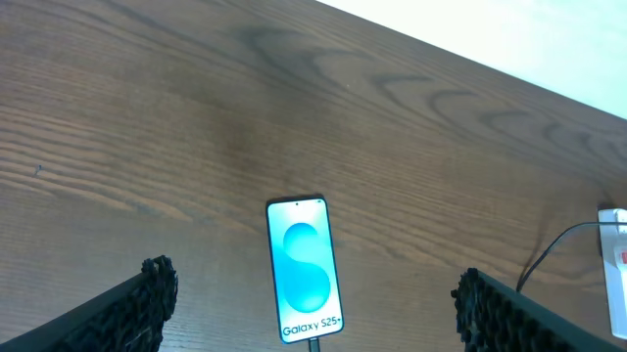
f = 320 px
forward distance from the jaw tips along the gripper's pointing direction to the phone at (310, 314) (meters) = 0.182
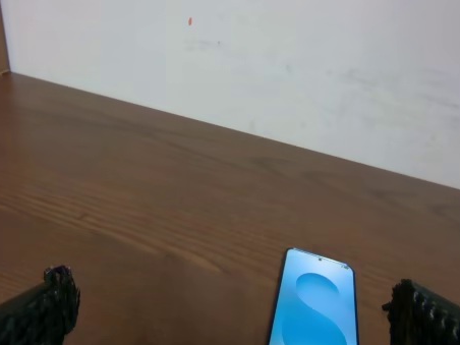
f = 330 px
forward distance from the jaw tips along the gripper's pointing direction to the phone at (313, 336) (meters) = 0.117
